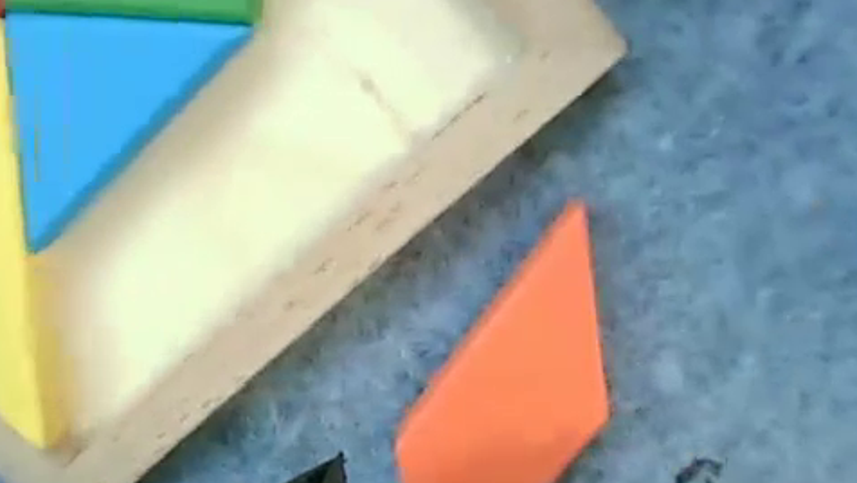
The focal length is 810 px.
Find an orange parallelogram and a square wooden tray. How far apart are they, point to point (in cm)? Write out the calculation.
Orange parallelogram: pixel (506, 406), depth ≈ 13.4 cm
Square wooden tray: pixel (398, 226), depth ≈ 12.7 cm
Offset across the image ≈ 3.4 cm
Depth offset = 13.4 - 12.7 = 0.7 cm
Total distance = √(offset across the image² + depth offset²) = √(3.4² + 0.7²) = 3.5 cm
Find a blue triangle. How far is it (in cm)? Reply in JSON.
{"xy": [90, 87], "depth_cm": 11.9}
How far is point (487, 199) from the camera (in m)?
0.131
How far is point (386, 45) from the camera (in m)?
0.122
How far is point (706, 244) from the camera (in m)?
0.131
